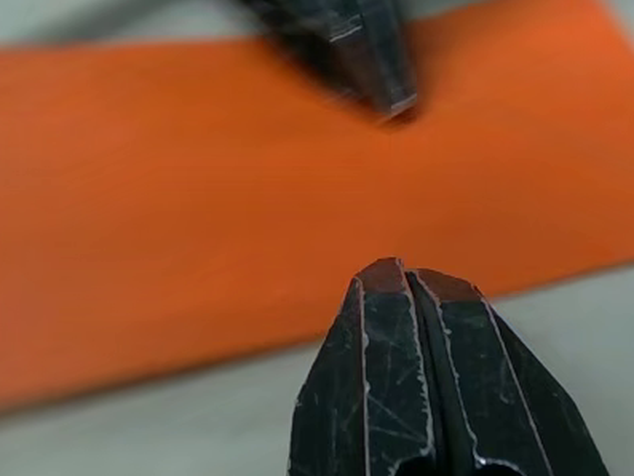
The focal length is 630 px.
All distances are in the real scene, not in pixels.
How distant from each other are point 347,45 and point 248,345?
0.196 feet

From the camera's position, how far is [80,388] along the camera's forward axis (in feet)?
0.318

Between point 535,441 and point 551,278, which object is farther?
point 551,278

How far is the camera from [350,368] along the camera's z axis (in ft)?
0.228

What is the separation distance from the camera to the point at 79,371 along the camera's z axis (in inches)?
3.85

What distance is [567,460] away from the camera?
0.201 feet

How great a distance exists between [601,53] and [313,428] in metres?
0.108

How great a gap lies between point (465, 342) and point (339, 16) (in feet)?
0.241

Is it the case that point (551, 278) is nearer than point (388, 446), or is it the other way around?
point (388, 446)

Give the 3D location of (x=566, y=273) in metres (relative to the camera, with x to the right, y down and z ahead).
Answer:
(0.043, 0.006, 0.104)

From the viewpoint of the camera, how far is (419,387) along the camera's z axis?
0.066 metres

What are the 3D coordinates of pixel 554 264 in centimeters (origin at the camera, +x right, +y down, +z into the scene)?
(4.1, 0.5, 10.5)

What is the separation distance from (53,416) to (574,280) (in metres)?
0.085

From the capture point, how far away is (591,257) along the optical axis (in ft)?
0.347

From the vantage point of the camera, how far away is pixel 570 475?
60mm

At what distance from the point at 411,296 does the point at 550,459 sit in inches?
1.02

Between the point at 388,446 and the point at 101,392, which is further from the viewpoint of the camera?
the point at 101,392

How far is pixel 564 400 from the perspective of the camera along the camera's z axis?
6.8 cm

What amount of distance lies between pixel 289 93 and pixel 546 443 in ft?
0.296

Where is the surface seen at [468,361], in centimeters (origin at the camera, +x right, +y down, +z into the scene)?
(1.7, 1.4, 6.9)

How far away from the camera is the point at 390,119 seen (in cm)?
12.4
